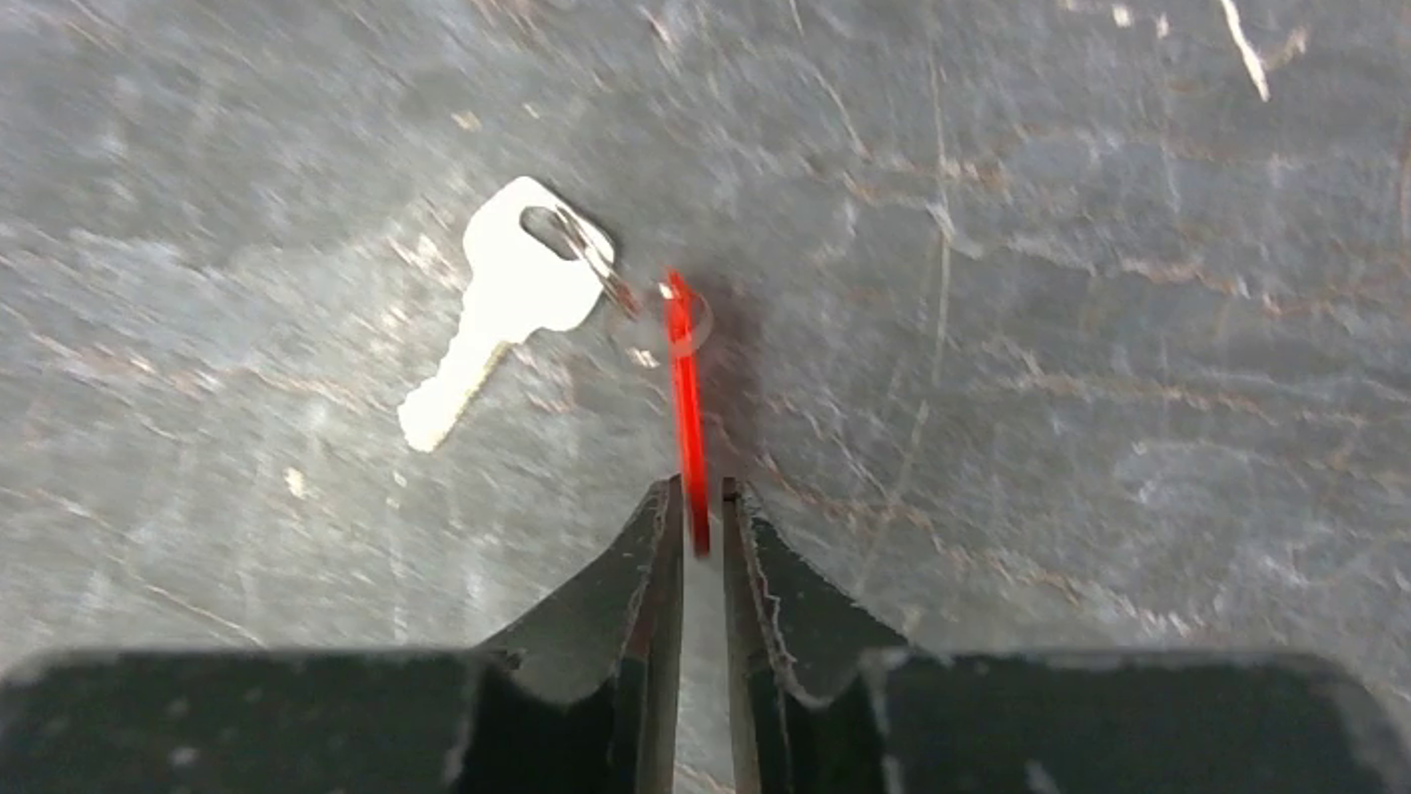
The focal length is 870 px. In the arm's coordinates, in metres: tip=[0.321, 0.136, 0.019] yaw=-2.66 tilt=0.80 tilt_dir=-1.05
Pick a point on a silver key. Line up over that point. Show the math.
Silver key: pixel (536, 291)
Where the gripper would land: (703, 491)
Offset right in the picture ≈ -0.030 m
Offset up in the picture ≈ 0.035 m
Picture right, in the arm's axes = (cos(yaw), sin(yaw)) = (cos(-2.66), sin(-2.66)) = (-0.886, -0.463)
Picture up, in the arm's axes = (-sin(yaw), cos(yaw)) = (0.463, -0.886)
Move = offset right * picture right + offset up * picture up = -0.030 * (-0.886, -0.463) + 0.035 * (0.463, -0.886) = (0.043, -0.017) m
Target = tip + move = (0.321, 0.136) + (0.043, -0.017) = (0.364, 0.119) m
Distance to move = sqrt(0.043^2 + (-0.017)^2) = 0.046 m
Lined up before the move (within 0.02 m)? 0.046 >= 0.02, so no
